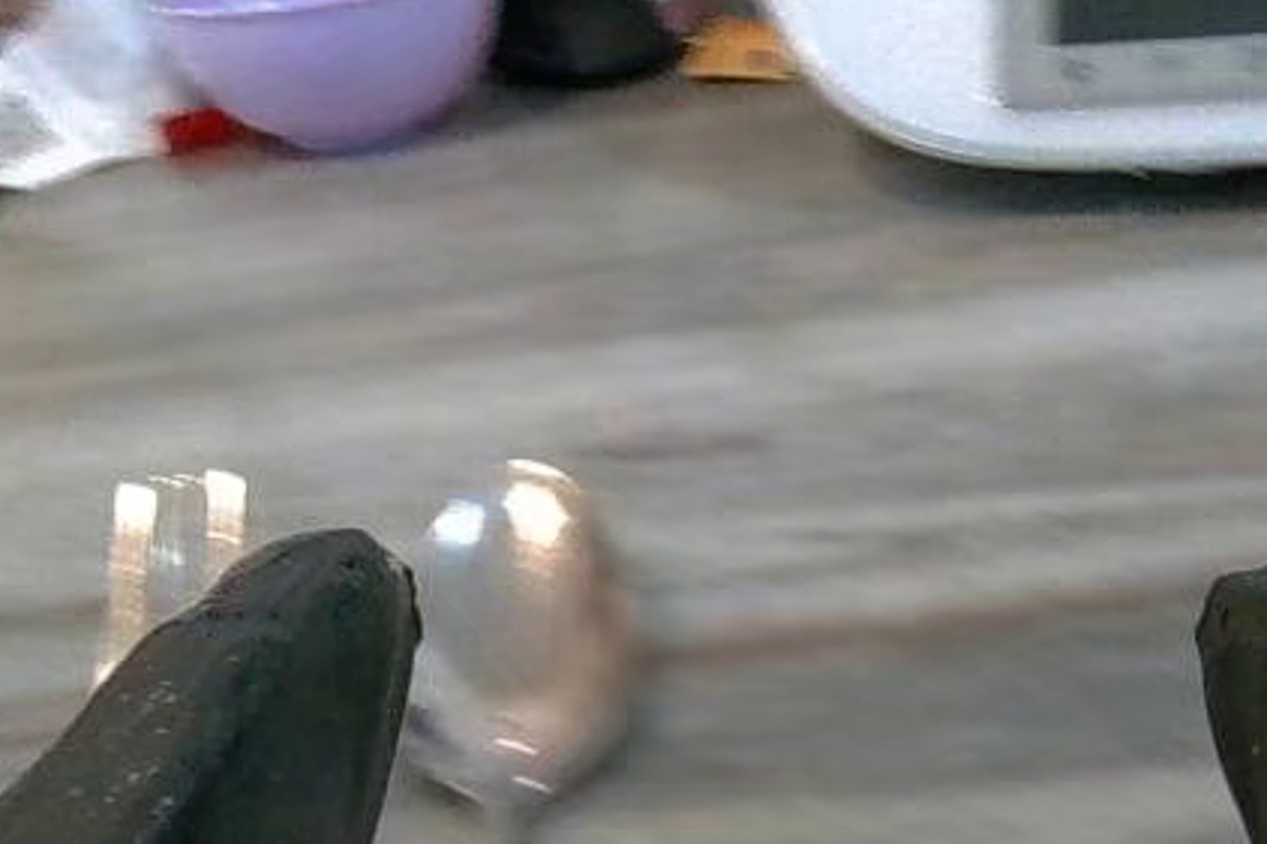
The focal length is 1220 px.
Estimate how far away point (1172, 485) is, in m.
0.245
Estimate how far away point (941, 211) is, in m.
0.373
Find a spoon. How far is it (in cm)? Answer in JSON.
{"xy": [526, 668], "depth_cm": 20.1}
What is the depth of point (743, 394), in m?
0.293
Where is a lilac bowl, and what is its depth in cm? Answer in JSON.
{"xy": [334, 46], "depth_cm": 45.3}
